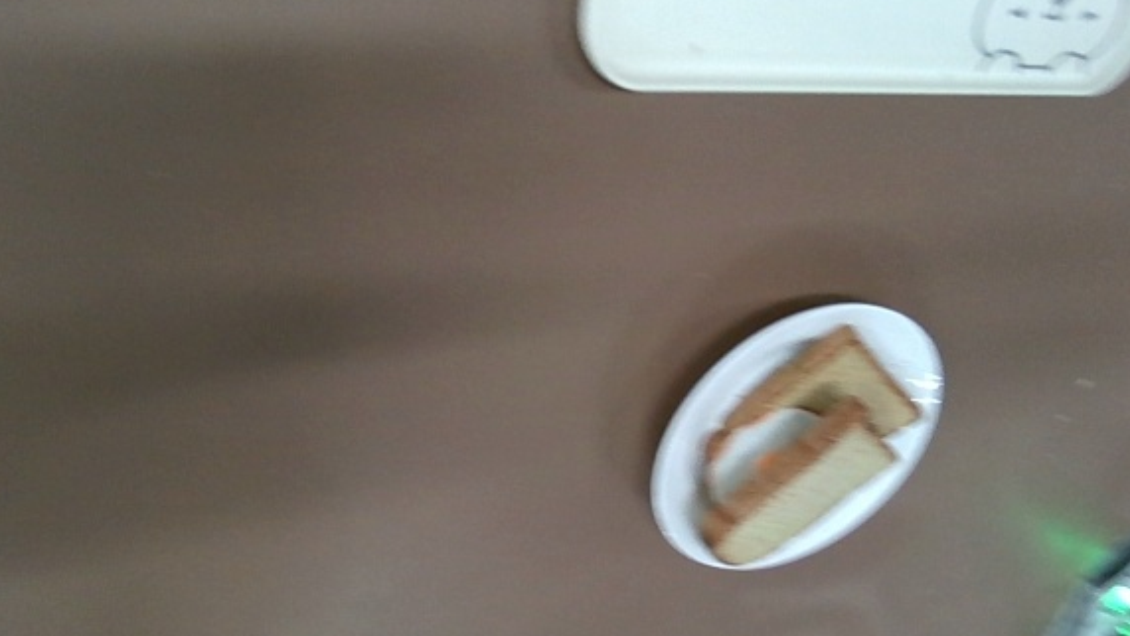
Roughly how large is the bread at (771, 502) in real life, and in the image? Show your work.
Real size ≈ 13.3 cm
Opposite edges: (711, 548), (872, 427)
Size in the image = √((872 - 711)² + (548 - 427)²) = 201 px
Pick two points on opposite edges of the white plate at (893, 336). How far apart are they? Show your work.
Real size ≈ 22.2 cm
Opposite edges: (681, 552), (911, 321)
Size in the image = √((911 - 681)² + (552 - 321)²) = 326 px
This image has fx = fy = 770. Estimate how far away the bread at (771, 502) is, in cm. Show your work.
Depth = focal length · real size / size in the image = 770 · 13.3 / 201 = 51.0 cm
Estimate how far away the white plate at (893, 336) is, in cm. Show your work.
Depth = focal length · real size / size in the image = 770 · 22.2 / 326 = 52.4 cm
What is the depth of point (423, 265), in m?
0.406
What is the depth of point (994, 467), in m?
0.675
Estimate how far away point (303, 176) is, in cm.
36.4
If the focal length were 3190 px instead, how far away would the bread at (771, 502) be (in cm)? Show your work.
Depth = focal length · real size / size in the image = 3190 · 13.3 / 201 = 211.1 cm
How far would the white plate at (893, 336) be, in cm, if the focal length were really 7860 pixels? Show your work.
Depth = focal length · real size / size in the image = 7860 · 22.2 / 326 = 535.3 cm
